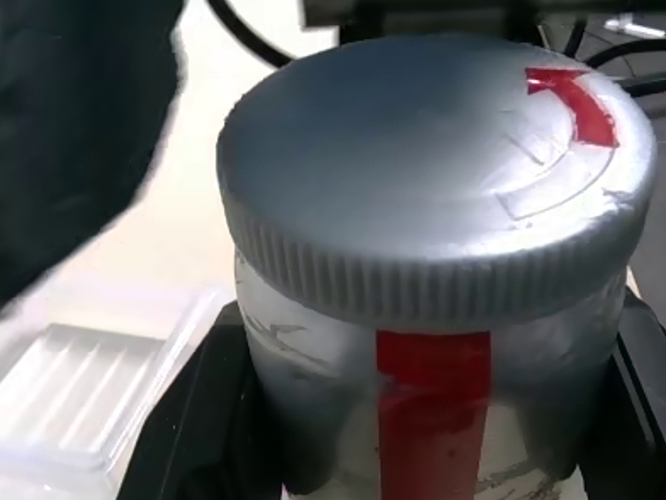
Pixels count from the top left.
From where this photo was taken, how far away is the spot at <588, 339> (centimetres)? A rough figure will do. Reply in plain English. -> Looking through the camera, the spot at <588, 339> is about 9 centimetres away.
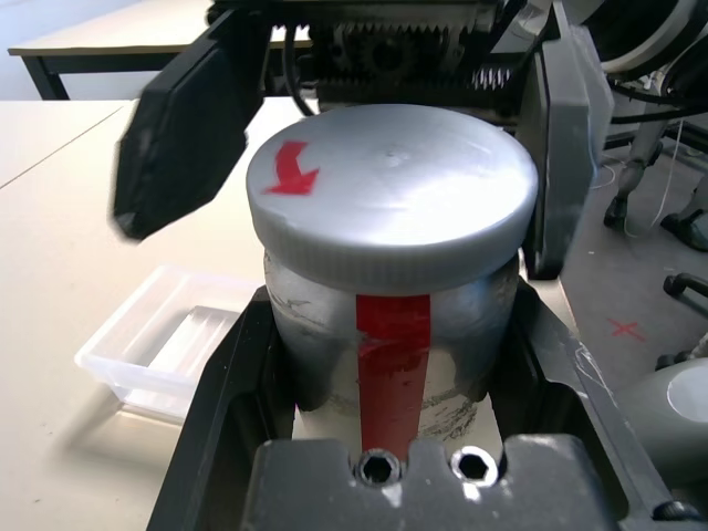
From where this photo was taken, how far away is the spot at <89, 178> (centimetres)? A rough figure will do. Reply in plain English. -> Looking through the camera, the spot at <89, 178> is about 50 centimetres away.
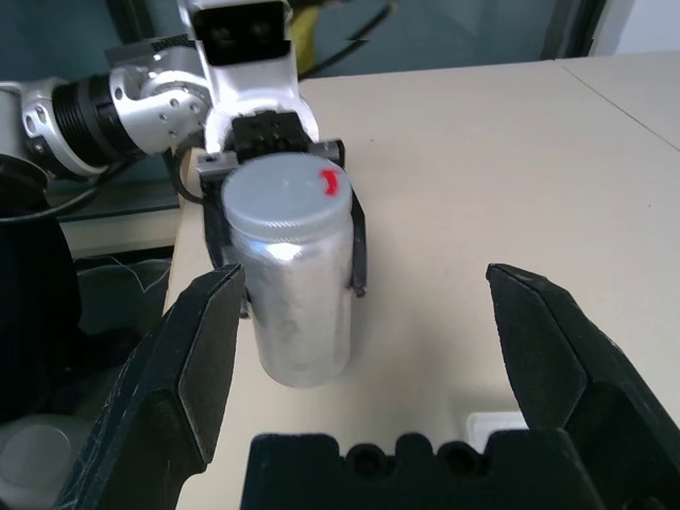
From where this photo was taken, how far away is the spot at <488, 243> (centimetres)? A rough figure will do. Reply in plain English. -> Looking through the camera, the spot at <488, 243> is about 40 centimetres away.
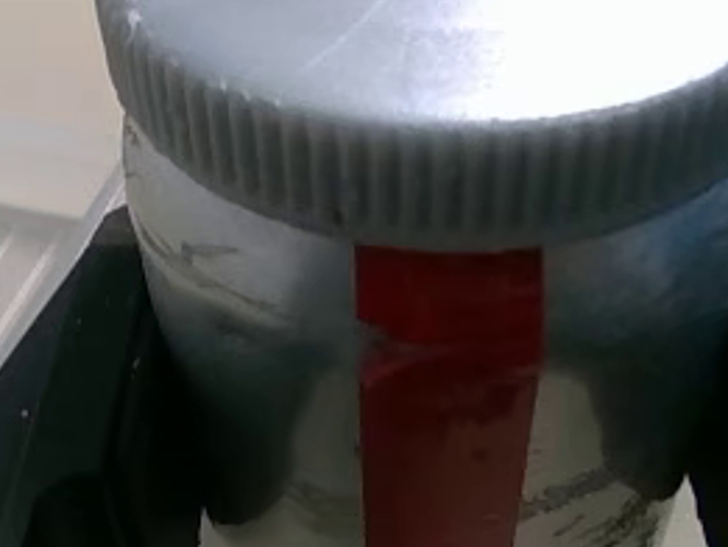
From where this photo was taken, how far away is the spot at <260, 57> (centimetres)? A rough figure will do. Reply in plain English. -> Looking through the camera, the spot at <260, 57> is about 7 centimetres away.
